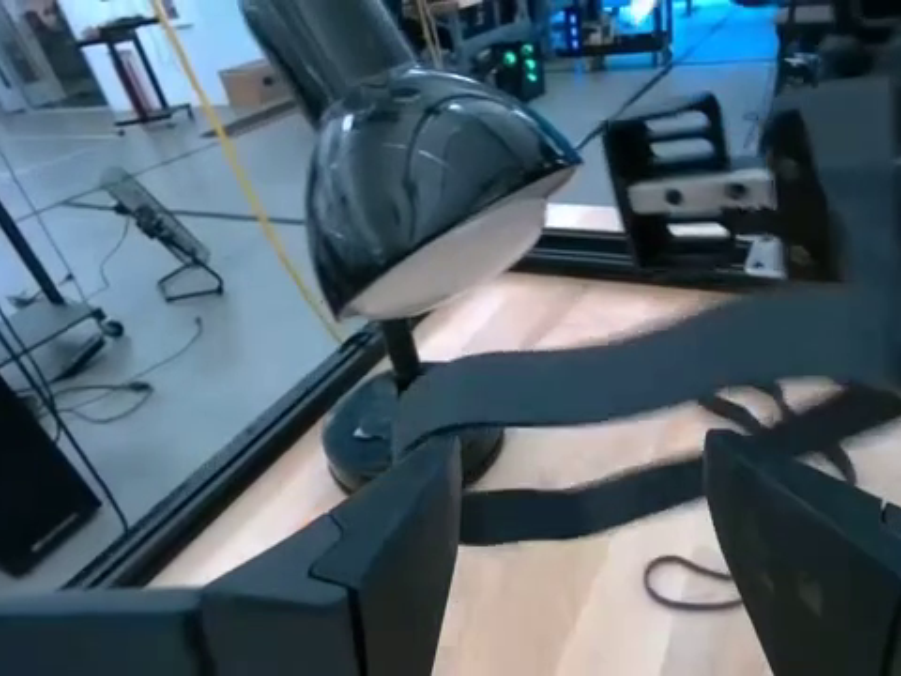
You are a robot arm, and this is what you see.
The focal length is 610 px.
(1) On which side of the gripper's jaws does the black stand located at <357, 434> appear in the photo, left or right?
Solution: left
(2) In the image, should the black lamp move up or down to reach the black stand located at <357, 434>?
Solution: down
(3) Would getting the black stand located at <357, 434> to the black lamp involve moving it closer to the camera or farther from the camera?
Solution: closer
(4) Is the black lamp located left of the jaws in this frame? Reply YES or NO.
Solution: YES
